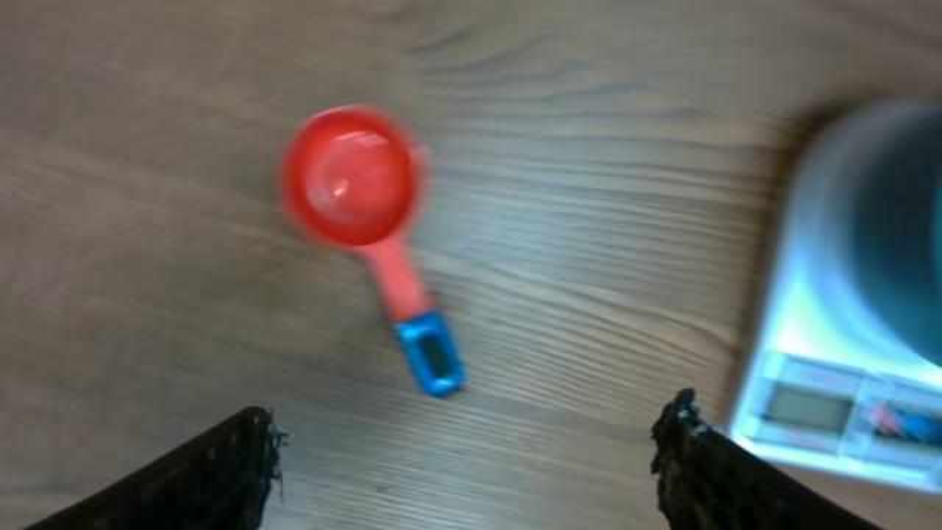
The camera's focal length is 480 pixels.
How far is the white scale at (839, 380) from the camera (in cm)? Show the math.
True size: about 20.7 cm
Edge pixels: (835, 127), (835, 471)
Size in pixels = 471 - 127 = 344 px
Distance = focal length * true size / size in pixels = 480 * 20.7 / 344 = 28.9 cm
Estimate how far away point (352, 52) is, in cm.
25.1
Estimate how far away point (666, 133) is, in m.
0.280
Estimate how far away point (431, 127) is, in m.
0.258
